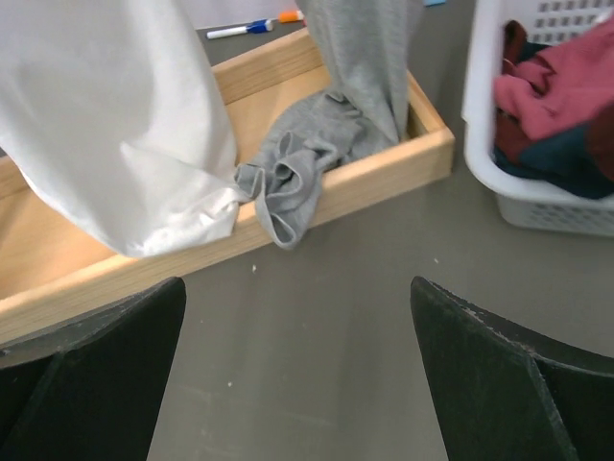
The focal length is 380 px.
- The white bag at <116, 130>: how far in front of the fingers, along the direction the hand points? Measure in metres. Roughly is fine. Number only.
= 0.17
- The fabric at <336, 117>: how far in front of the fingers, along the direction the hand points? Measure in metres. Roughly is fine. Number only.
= 0.27
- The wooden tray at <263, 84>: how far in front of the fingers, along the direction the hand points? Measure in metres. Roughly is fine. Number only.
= 0.37
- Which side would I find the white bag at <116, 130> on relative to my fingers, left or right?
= left
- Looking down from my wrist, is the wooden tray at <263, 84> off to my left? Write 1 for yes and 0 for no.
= 1
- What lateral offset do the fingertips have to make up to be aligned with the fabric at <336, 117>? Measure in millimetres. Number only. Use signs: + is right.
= 36
